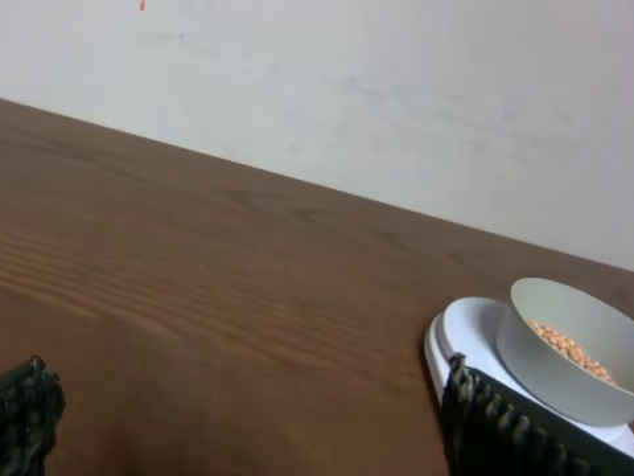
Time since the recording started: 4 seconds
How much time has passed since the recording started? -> 4 seconds have passed since the recording started.
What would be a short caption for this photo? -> Bowl of small tan pieces on a wooden table
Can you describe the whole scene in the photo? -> A brown wood-grain table stands against a plain, pale wall. On the right, a pale bowl holding small round tan pieces sits on a flat white object. Black, ridged gripper fingers show at the lower edges of the view.
How far forward until the jaws are level with the white scale at column 460, row 332 (cm)? -> 20.0 cm.
Operator question: is the white scale at column 460, row 332 on the right of the gripper? -> Yep.
Under 70 cm from my fingertips to the white bowl at column 589, row 347? -> Yep.
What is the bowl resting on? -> A flat white device or base
